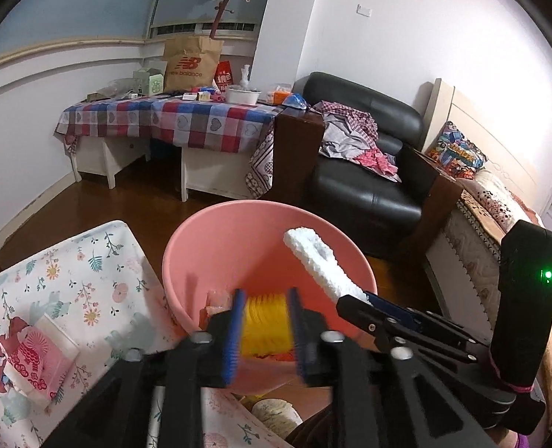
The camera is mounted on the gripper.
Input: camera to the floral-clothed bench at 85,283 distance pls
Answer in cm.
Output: 17.7 centimeters.
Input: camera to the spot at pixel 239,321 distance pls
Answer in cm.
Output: 9.1 centimeters.
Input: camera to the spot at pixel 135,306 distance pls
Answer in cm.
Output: 17.4 centimeters.
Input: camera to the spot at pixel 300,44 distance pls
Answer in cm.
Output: 105.4 centimeters.
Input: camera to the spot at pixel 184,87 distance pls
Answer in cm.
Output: 102.9 centimeters.
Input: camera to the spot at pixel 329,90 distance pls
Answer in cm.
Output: 110.8 centimeters.
